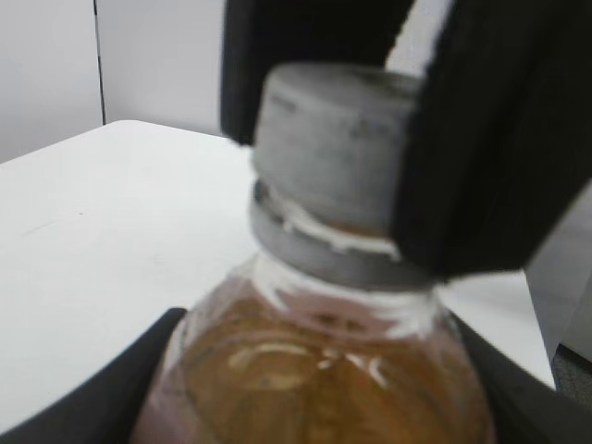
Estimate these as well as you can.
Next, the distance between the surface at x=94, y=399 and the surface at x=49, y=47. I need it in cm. The distance is about 58.7cm.
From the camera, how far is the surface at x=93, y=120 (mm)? Close to 627mm.
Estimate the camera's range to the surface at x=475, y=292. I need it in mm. Around 345mm.
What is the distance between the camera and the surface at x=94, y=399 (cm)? Roughly 7.2cm from the viewpoint.
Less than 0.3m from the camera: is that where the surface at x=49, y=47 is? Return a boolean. False
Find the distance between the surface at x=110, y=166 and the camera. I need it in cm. 46.3cm or so.
